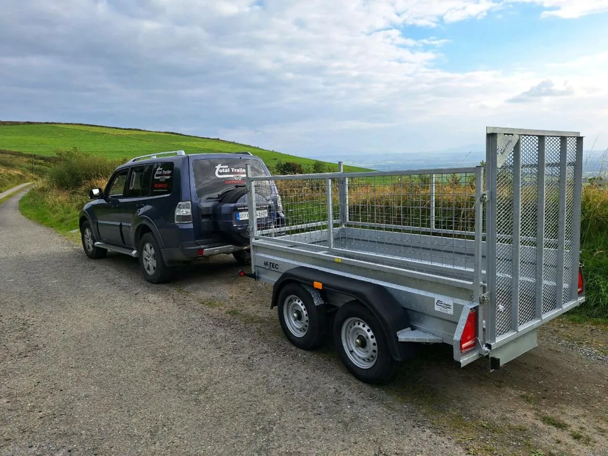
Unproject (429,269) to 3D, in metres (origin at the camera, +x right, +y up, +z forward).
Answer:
(1.00, -0.33, 3.44)

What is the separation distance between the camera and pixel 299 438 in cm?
292

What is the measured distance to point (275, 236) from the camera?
528 cm

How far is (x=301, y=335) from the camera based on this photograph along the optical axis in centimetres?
432

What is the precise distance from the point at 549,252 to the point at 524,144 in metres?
1.01

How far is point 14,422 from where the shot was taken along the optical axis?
325 centimetres

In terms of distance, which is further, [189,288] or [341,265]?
[189,288]

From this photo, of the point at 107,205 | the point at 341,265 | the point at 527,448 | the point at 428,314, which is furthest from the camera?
the point at 107,205

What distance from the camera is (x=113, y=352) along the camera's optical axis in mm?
4477

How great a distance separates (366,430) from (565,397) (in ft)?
5.28

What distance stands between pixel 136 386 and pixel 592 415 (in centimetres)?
356

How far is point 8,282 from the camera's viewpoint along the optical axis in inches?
299

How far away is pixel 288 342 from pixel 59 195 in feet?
78.5

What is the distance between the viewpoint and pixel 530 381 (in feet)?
11.7

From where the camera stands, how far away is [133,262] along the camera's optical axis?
8930 millimetres

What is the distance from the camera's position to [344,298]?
3852 millimetres

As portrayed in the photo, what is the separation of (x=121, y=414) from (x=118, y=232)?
5.16 meters

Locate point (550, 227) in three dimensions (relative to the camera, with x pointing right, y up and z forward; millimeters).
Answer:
(1969, 2, 3457)

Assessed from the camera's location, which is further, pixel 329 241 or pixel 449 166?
pixel 329 241

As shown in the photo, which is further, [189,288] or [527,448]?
[189,288]

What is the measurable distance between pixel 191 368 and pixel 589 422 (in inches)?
126

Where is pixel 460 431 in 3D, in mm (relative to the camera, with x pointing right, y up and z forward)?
(1054, -1372, 2918)

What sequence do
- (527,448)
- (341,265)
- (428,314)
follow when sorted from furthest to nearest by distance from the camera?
(341,265)
(428,314)
(527,448)
